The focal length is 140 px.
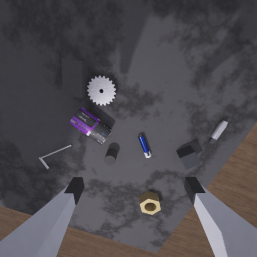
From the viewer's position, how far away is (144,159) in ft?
0.896

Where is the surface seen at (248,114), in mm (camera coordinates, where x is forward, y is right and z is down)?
(232, 194, -23)

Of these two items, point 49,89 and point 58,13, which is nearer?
point 58,13

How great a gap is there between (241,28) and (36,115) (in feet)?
1.107

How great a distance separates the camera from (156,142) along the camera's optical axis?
259mm

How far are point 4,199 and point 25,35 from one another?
1.164ft

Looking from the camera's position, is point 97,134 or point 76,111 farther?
point 76,111

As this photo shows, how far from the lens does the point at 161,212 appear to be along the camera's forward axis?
32.1cm

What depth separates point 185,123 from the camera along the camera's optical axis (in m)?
0.243

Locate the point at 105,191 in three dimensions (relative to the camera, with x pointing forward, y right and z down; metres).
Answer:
(0.308, -0.049, 0.135)

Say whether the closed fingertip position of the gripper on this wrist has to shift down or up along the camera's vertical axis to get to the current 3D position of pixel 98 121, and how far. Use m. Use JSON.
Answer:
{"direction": "up", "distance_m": 0.059}

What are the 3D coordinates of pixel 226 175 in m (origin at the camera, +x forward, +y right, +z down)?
(1.099, 0.748, 0.356)

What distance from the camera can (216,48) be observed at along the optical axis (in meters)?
0.201

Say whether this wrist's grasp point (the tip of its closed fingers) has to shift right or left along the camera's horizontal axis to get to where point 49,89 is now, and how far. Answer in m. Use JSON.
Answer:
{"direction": "left", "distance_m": 0.133}

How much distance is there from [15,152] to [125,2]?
0.319 meters

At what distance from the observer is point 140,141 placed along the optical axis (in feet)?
0.817

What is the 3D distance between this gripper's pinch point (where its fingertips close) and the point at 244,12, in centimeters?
25.1

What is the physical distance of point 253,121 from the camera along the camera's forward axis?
0.773 ft

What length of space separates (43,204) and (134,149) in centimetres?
25.9

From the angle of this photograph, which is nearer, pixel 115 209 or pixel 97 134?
pixel 97 134

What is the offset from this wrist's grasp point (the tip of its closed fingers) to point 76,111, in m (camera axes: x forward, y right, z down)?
(0.121, -0.095, -0.076)

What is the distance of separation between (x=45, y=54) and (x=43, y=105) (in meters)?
0.081

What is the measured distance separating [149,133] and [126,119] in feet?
0.159

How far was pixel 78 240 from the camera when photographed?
4.879 ft

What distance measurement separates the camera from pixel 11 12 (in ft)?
0.655
